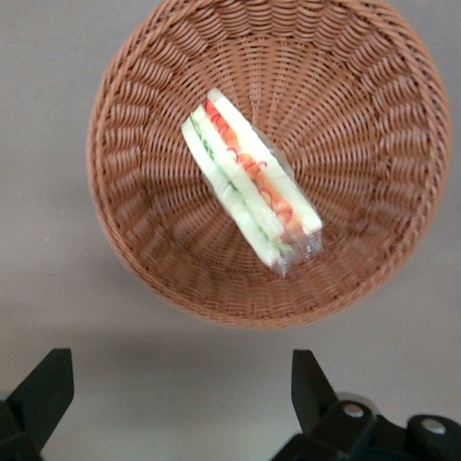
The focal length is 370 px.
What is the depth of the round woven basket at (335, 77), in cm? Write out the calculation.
True size ≈ 28.8 cm
Opposite edges: (87, 164), (447, 164)
Size in the image = 447 − 87 = 360 px
Distance from the camera = focal length × true size / size in the image = 370 × 28.8 / 360 = 29.6 cm
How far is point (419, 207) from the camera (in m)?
0.309
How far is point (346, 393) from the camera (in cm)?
43.8
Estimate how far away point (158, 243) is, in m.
0.359
